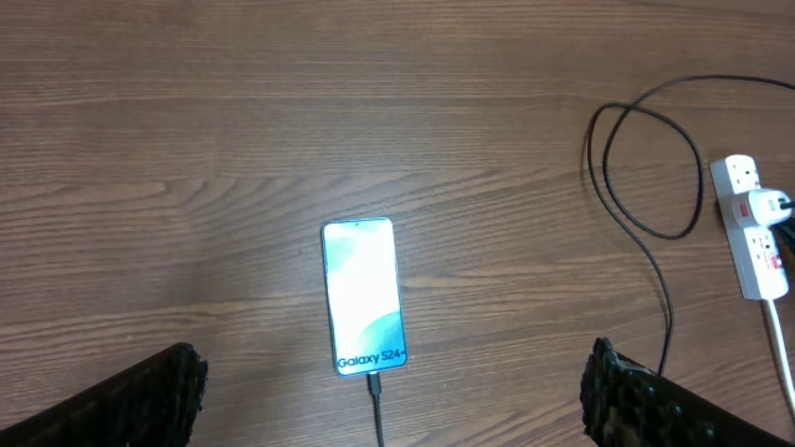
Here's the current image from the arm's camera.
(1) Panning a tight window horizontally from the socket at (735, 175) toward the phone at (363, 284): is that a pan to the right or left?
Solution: left
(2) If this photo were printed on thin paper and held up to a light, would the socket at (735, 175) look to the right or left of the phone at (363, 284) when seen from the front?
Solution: right
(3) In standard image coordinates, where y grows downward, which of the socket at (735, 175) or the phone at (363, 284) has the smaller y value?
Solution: the socket
